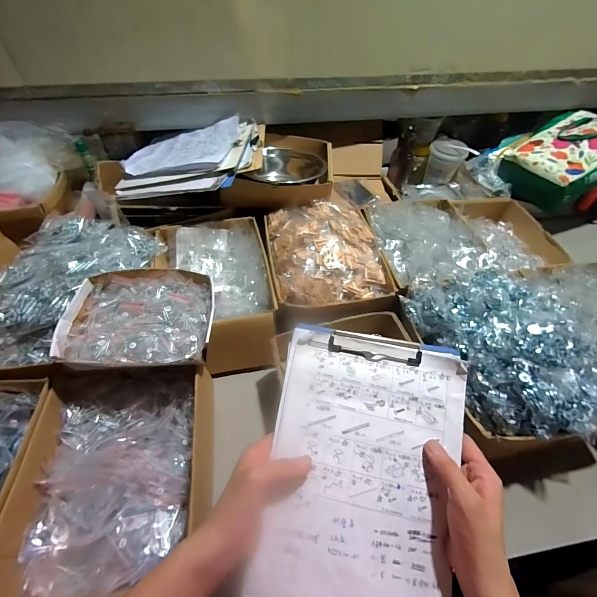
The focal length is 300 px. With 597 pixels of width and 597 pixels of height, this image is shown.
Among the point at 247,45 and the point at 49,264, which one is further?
the point at 247,45

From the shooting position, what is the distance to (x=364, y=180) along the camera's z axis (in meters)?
0.95

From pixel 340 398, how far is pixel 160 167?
725 millimetres

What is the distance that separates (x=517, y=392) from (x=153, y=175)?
0.85 metres

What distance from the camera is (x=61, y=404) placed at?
50.8 cm

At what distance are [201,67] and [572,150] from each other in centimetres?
101.5

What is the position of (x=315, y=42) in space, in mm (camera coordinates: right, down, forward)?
(41, -611, 724)

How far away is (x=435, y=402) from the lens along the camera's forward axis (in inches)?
14.40

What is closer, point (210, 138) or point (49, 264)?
point (49, 264)

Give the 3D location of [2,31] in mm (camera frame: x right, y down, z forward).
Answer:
(-622, -561, 637)

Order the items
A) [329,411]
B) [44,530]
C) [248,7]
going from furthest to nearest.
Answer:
[248,7]
[44,530]
[329,411]

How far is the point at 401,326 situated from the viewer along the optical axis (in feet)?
1.94

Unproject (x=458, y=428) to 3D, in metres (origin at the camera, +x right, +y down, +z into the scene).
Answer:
(0.188, 0.153, 0.357)

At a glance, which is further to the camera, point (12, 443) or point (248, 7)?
point (248, 7)

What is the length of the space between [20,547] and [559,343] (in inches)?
32.41

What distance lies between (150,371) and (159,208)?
0.40 meters

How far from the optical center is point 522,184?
921mm

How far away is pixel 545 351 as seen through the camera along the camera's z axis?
0.47 metres

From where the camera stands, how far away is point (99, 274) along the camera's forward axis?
0.55m

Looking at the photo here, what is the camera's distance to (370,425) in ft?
1.19

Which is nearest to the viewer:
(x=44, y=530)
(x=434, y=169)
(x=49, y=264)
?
(x=44, y=530)

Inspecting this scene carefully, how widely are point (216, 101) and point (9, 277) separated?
625mm

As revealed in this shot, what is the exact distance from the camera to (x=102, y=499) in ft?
1.48
